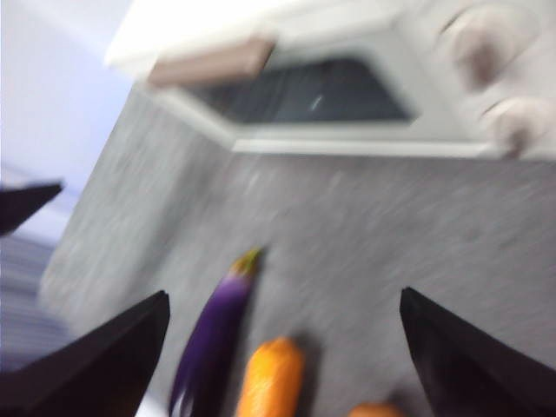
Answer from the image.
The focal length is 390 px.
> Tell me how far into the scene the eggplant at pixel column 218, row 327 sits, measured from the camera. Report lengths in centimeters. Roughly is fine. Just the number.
39
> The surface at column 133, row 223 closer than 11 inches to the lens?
no
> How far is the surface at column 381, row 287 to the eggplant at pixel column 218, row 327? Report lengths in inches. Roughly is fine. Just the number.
7
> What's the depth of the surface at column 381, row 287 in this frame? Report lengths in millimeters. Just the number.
334
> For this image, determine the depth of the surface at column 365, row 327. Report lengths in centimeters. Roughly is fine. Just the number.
33
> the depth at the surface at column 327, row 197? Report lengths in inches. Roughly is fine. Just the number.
16
